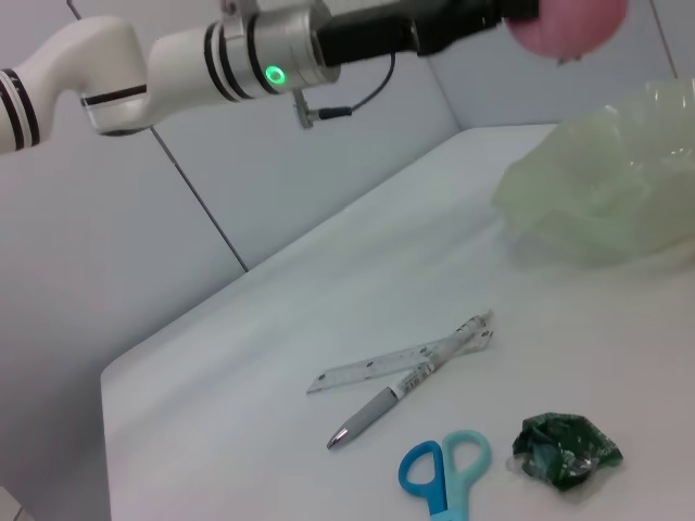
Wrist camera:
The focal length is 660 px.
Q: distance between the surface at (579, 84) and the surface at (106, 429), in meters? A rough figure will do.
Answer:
About 0.59 meters apart.
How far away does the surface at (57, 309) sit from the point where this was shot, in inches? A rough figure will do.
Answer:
I'd estimate 31 inches.
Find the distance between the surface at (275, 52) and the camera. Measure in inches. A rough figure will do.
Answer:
The depth is 19 inches.
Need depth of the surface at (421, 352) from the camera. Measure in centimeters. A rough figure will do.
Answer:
The camera is 47 centimeters from the surface at (421, 352).
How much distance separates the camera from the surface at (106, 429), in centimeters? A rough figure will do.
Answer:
It's about 64 centimeters away.
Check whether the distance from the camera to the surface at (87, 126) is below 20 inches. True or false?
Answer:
False
